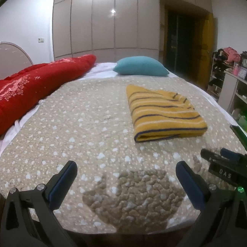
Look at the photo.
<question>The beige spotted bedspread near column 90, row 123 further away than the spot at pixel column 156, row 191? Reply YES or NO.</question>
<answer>YES</answer>
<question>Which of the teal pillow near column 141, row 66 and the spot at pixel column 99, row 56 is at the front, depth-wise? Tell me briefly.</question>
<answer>The teal pillow near column 141, row 66, it seems.</answer>
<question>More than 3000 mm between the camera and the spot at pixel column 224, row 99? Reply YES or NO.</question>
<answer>NO</answer>
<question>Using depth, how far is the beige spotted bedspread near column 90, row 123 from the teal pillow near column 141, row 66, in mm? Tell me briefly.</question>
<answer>About 644 mm apart.</answer>
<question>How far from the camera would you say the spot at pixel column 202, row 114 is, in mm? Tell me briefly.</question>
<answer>Close to 362 mm.</answer>
